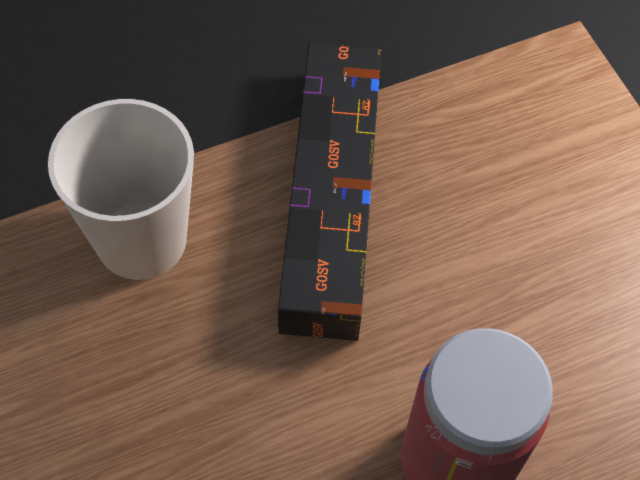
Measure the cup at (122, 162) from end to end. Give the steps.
Real span ≈ 10.3 cm
Opposite edges: (86, 108), (182, 253)
Apparent span = √((182 − 86)² + (253 − 108)²) = 174 px
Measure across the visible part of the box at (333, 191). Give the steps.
Real span ≈ 4.6 cm
Opposite edges: (292, 188), (370, 195)
Apparent span = √((370 − 292)² + (195 − 188)²) = 78 px
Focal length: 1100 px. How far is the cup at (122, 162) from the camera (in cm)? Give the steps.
Depth = focal length × real span ÷ apparent span = 1100 × 10.3 ÷ 174 = 65.1 cm
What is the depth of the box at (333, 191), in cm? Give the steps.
Depth = focal length × real span ÷ apparent span = 1100 × 4.6 ÷ 78 = 64.9 cm
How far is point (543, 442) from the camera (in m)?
0.608
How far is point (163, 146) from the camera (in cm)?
62.1
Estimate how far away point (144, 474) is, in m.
0.594
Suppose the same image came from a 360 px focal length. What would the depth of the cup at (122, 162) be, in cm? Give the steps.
Depth = focal length × real span ÷ apparent span = 360 × 10.3 ÷ 174 = 21.3 cm
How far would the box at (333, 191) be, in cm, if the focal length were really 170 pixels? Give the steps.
Depth = focal length × real span ÷ apparent span = 170 × 4.6 ÷ 78 = 10.0 cm
